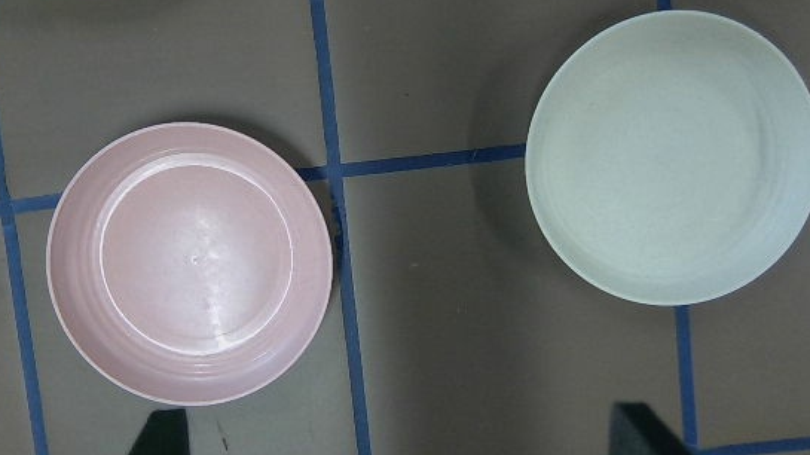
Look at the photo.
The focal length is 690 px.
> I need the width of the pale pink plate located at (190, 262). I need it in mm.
Best guess: 201 mm.
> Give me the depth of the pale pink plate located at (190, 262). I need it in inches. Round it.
I'd say 20 in.
